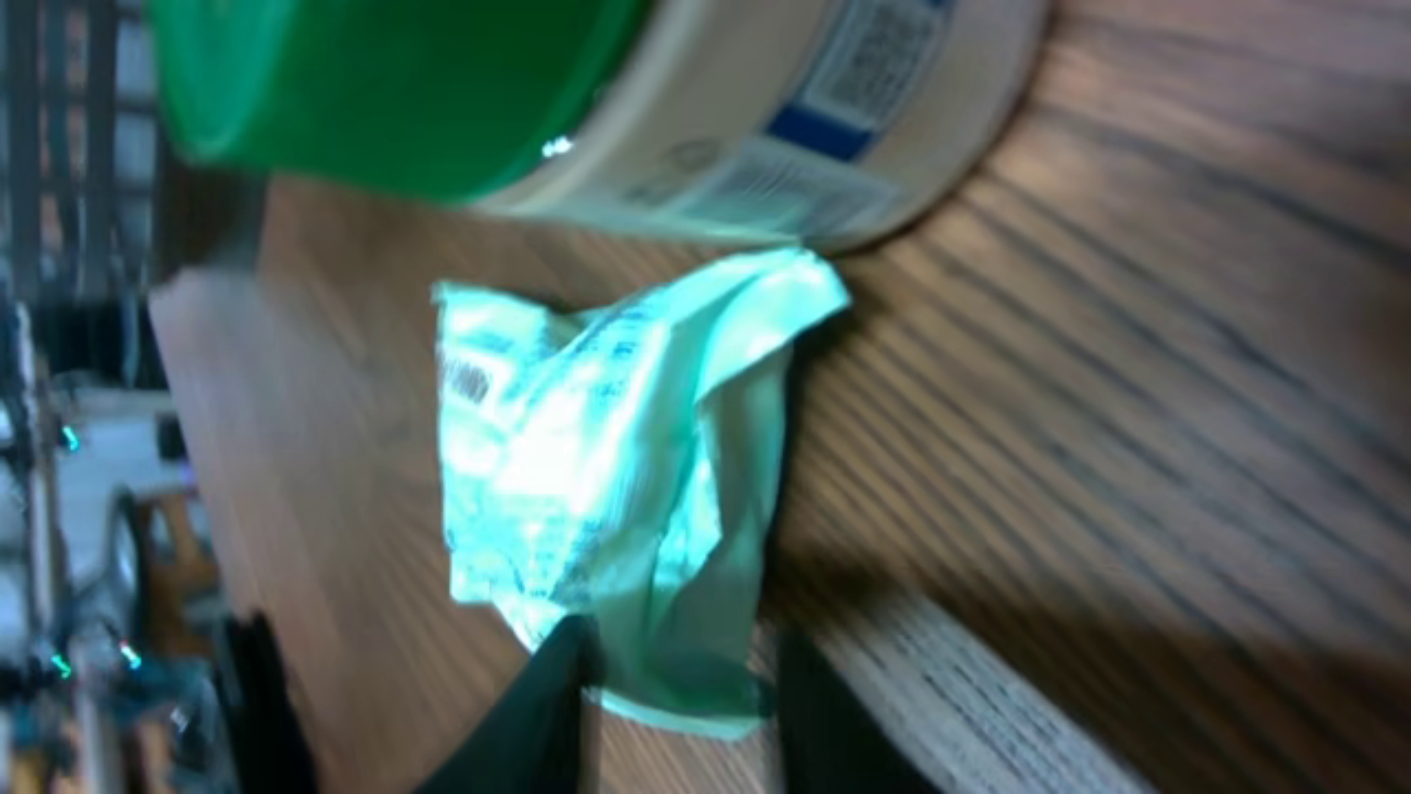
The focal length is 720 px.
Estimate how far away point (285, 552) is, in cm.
32.9
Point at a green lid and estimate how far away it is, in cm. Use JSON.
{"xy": [408, 98], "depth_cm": 5.5}
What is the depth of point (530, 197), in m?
0.071
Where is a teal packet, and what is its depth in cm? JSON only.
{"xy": [614, 404], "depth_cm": 11.0}
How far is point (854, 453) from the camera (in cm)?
11.4
